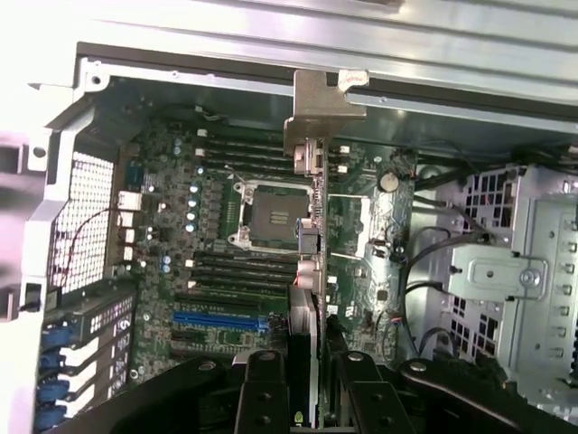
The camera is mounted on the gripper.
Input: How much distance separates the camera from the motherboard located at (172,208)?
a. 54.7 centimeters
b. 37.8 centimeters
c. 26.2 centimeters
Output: b
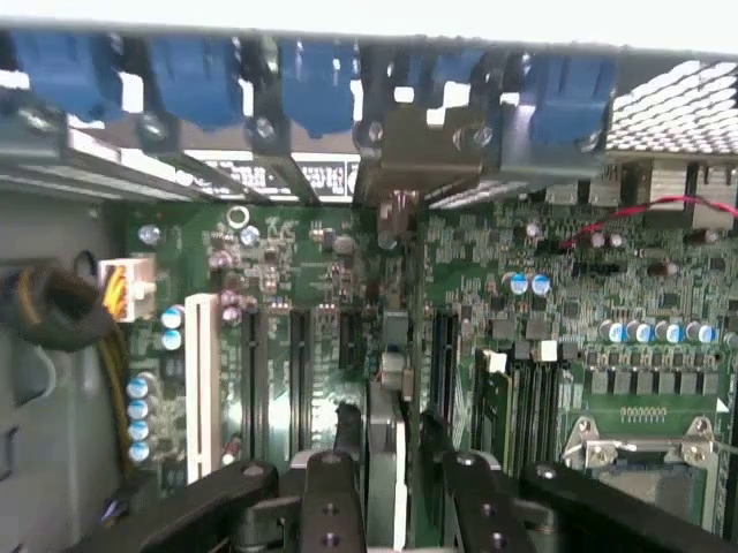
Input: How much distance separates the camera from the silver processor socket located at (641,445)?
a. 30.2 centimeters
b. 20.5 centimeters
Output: b
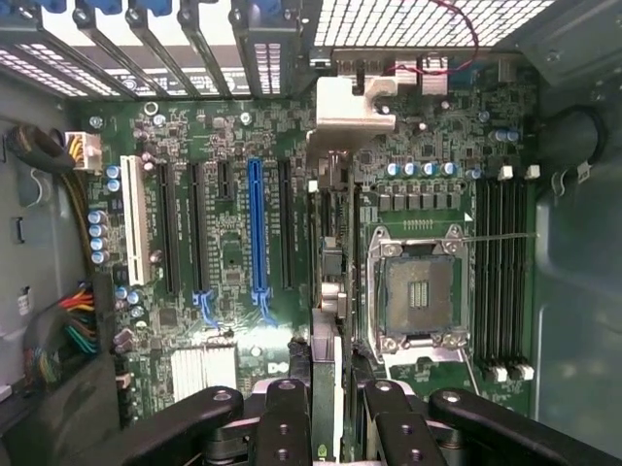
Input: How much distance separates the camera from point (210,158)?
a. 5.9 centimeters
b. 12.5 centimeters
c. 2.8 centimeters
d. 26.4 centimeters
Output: d
